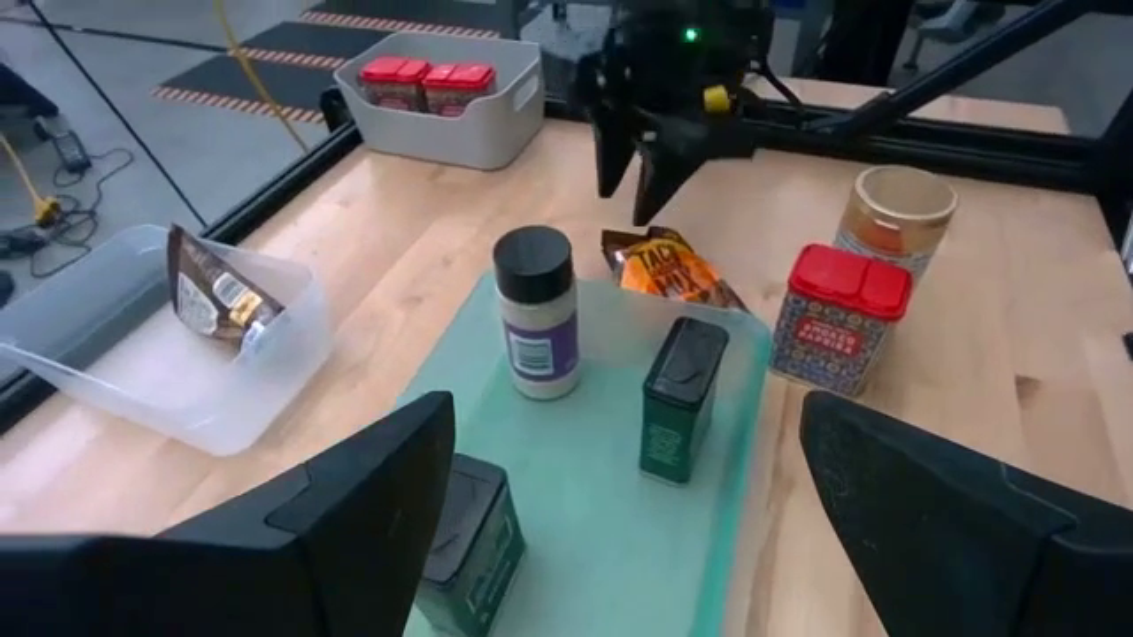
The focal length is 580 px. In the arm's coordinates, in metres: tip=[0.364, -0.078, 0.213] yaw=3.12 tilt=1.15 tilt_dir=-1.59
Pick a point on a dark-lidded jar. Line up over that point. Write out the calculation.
Dark-lidded jar: pixel (537, 291)
Going straight down, the gripper lands: below the image
Offset right in the image ≈ -0.031 m
Offset up in the image ≈ 0.172 m
Image right, in the arm's axes = (cos(yaw), sin(yaw)) = (cos(3.12), sin(3.12)) = (-1.000, 0.022)
Image up, in the arm's axes = (-sin(yaw), cos(yaw)) = (-0.022, -1.000)
Move = offset right × image right + offset up × image up = -0.031 × (-1.000, 0.022) + 0.172 × (-0.022, -1.000) = (0.027, -0.173) m
Goal = tip + move = (0.364, -0.078) + (0.027, -0.173) = (0.391, -0.251) m
Length of the move = √(0.027² + (-0.173)²) = 0.175 m
Already lined up (within 0.02 m)? 0.175 ≥ 0.02, so no
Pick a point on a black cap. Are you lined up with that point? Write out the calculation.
Black cap: pixel (533, 248)
Going straight down, the gripper lands: below the image
Offset right in the image ≈ -0.033 m
Offset up in the image ≈ 0.193 m
Image right, in the arm's axes = (cos(yaw), sin(yaw)) = (cos(3.12), sin(3.12)) = (-1.000, 0.022)
Image up, in the arm's axes = (-sin(yaw), cos(yaw)) = (-0.022, -1.000)
Move = offset right × image right + offset up × image up = -0.033 × (-1.000, 0.022) + 0.193 × (-0.022, -1.000) = (0.029, -0.194) m
Goal = tip + move = (0.364, -0.078) + (0.029, -0.194) = (0.393, -0.272) m
Length of the move = √(0.029² + (-0.194)²) = 0.196 m
Lined up (within 0.02 m)? 0.196 ≥ 0.02, so no
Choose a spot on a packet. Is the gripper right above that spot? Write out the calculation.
Packet: pixel (222, 306)
Going straight down, the gripper lands: below the image
Offset right in the image ≈ -0.260 m
Offset up in the image ≈ 0.232 m
Image right, in the arm's axes = (cos(yaw), sin(yaw)) = (cos(3.12), sin(3.12)) = (-1.000, 0.022)
Image up, in the arm's axes = (-sin(yaw), cos(yaw)) = (-0.022, -1.000)
Move = offset right × image right + offset up × image up = -0.260 × (-1.000, 0.022) + 0.232 × (-0.022, -1.000) = (0.255, -0.238) m
Goal = tip + move = (0.364, -0.078) + (0.255, -0.238) = (0.619, -0.316) m
Length of the move = √(0.255² + (-0.238)²) = 0.349 m
Lined up (within 0.02 m)? 0.349 ≥ 0.02, so no
